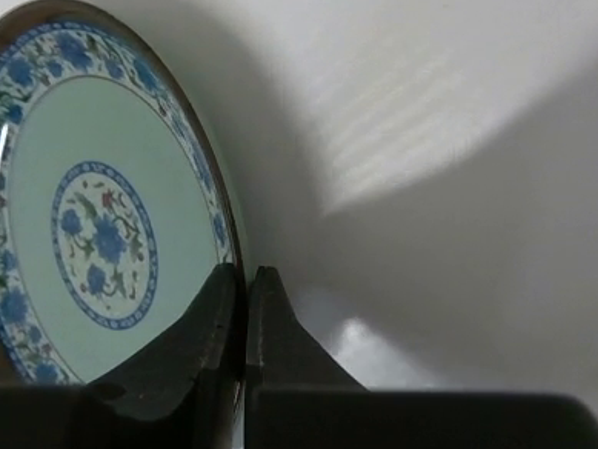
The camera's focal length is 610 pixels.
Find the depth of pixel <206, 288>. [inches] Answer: 4.9 inches or so.
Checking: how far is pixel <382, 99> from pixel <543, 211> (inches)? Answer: Approximately 1.6 inches.
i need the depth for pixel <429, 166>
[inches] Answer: About 5.0 inches.
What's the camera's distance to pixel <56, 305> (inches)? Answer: Depth: 8.3 inches.
